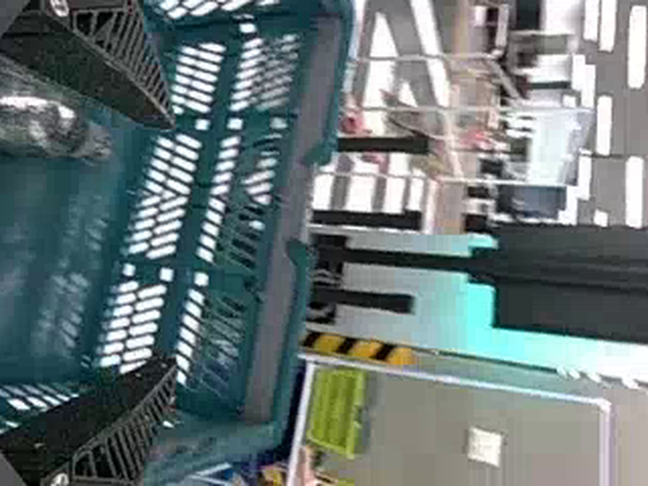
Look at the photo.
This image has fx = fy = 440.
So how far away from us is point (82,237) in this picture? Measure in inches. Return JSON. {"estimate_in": 18.7}
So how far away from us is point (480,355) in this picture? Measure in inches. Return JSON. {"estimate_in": 74.6}
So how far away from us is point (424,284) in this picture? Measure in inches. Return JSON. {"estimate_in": 82.5}
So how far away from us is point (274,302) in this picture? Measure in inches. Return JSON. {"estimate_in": 16.1}
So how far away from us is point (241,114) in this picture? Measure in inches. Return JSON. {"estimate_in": 18.8}
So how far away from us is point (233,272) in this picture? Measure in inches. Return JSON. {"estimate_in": 17.2}
